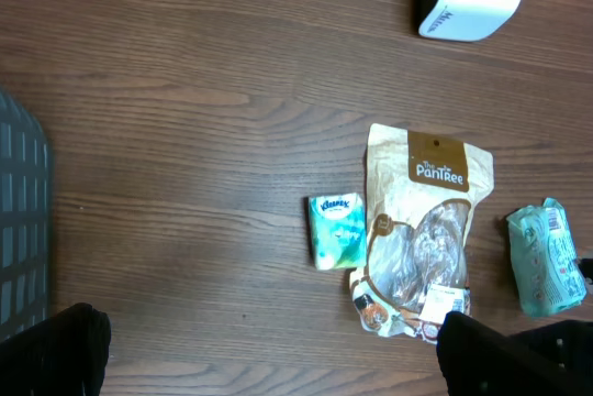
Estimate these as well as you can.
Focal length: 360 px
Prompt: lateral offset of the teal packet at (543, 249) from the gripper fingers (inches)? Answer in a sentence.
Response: Lining my fingers up with the teal packet at (543, 249) takes a sideways move of 12 inches to the right.

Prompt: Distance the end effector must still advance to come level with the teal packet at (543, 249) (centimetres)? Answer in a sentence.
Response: Projected onto the approach axis, the distance from the fingertips to the teal packet at (543, 249) comes to 26 centimetres.

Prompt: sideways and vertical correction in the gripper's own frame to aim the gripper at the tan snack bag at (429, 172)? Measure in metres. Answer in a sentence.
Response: The alignment correction needed for the tan snack bag at (429, 172) in the gripper's frame is 0.17 metres to the right and 0.07 metres down.

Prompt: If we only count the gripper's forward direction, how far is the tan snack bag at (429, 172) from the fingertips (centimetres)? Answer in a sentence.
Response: The forward distance from the fingertips along the approach axis to the tan snack bag at (429, 172) is 29 centimetres.

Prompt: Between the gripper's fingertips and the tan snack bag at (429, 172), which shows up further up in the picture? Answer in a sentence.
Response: The tan snack bag at (429, 172) is further up in the picture.

